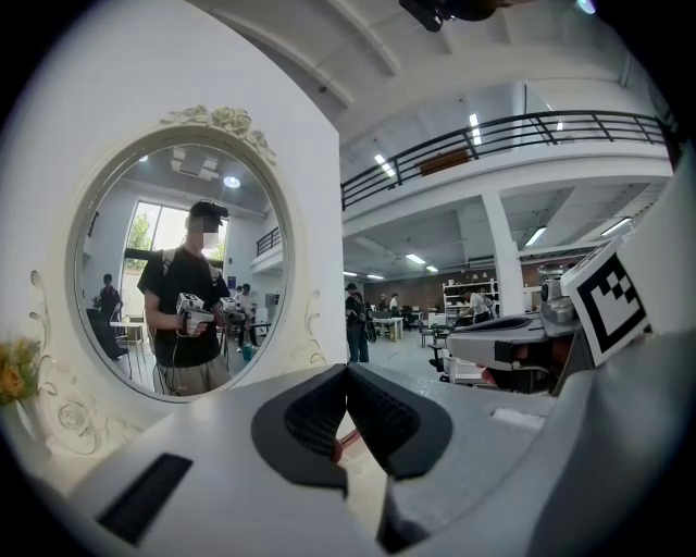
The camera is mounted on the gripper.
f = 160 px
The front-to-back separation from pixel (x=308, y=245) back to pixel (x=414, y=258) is 3.75 m.
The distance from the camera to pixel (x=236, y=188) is 0.31 m.
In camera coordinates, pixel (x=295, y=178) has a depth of 0.42 m.
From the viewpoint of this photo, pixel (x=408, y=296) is 5.24 m away.
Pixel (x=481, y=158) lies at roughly 1.66 m from the camera.
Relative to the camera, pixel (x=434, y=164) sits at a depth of 2.15 m.
